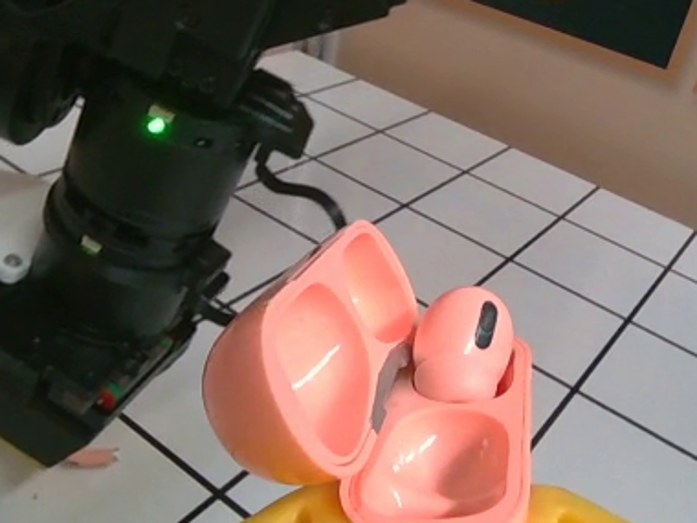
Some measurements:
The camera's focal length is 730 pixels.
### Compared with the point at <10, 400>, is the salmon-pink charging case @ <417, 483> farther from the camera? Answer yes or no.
No

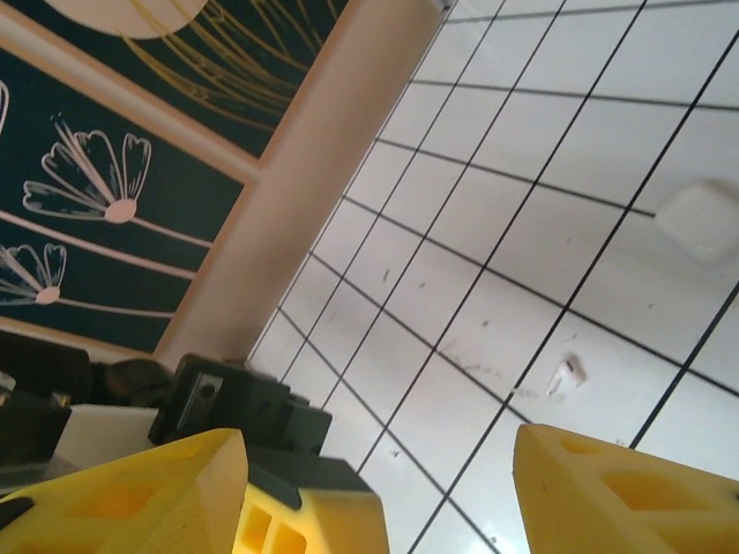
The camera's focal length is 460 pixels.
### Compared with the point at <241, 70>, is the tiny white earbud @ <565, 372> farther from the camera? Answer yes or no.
No

